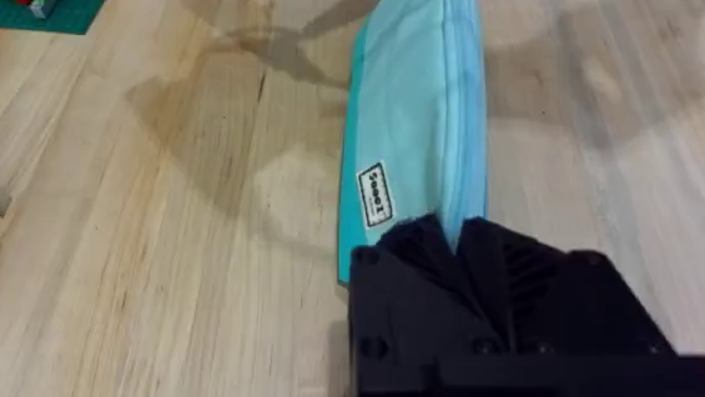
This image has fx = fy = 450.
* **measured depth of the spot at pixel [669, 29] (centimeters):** 39
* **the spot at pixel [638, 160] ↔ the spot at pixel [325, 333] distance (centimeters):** 24
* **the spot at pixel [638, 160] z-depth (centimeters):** 31
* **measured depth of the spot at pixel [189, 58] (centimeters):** 35
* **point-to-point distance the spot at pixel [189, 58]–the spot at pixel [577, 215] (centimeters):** 30
